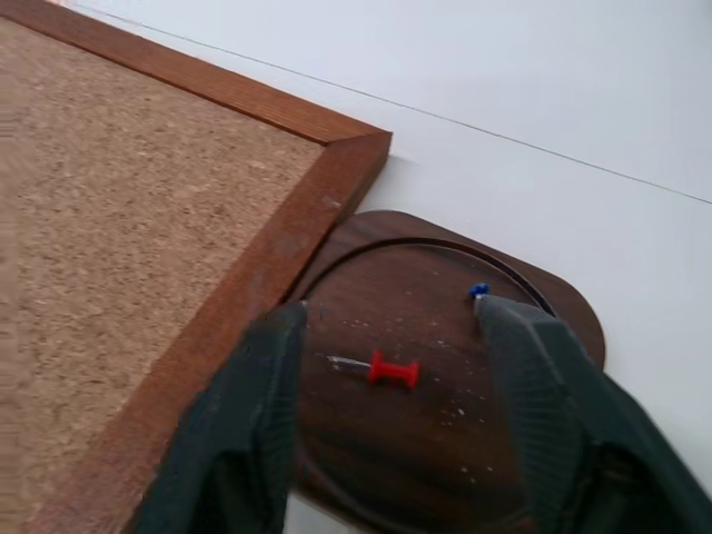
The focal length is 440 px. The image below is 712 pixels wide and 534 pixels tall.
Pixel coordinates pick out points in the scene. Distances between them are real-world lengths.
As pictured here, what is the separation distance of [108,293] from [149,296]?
1.2cm

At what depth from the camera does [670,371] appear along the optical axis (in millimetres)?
140

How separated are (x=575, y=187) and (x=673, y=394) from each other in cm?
9.0

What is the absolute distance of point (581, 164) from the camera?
0.196m

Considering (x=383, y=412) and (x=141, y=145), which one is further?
(x=141, y=145)

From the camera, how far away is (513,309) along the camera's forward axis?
0.096 meters

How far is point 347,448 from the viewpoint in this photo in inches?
4.29

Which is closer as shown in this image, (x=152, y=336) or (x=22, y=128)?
(x=152, y=336)

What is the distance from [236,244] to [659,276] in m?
0.154

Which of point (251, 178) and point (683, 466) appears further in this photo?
point (251, 178)

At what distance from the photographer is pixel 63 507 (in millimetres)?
93

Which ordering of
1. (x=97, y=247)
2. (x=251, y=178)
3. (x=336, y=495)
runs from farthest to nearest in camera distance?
(x=251, y=178) → (x=97, y=247) → (x=336, y=495)

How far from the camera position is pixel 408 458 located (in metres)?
0.109

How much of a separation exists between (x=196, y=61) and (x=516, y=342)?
17.4cm

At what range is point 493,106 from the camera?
0.212 meters

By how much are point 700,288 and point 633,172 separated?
0.201 feet

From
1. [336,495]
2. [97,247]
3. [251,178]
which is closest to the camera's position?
[336,495]

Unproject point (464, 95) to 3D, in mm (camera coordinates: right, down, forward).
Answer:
(57, -86, 215)

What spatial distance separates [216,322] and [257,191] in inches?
1.98

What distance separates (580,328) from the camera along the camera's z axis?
13.1 cm

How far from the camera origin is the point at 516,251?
0.161 m

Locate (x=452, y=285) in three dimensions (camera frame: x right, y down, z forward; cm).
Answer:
(3.2, 0.5, 13.7)

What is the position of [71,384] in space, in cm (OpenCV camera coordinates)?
(-7.0, 2.9, 10.9)
